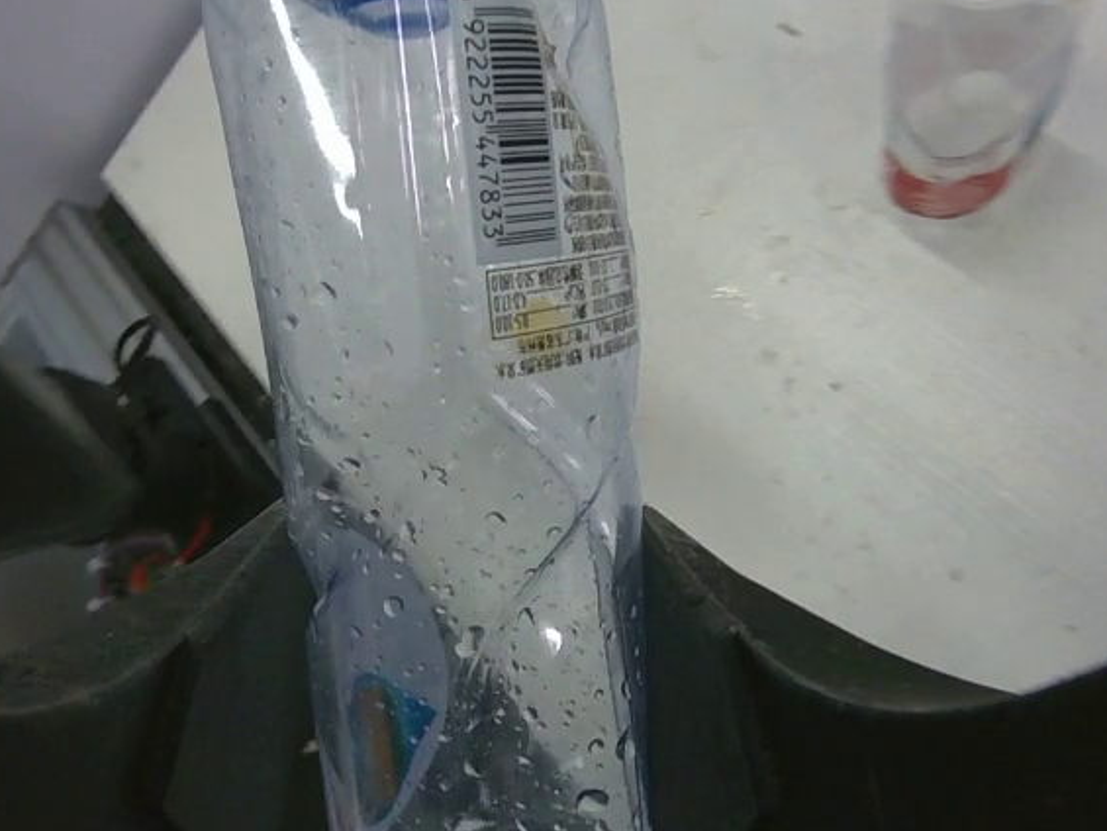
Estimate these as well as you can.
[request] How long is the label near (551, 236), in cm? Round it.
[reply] My estimate is 4 centimeters.
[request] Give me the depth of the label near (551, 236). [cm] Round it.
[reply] The camera is 10 centimeters from the label near (551, 236).
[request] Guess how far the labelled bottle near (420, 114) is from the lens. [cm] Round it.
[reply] The depth is 10 centimeters.
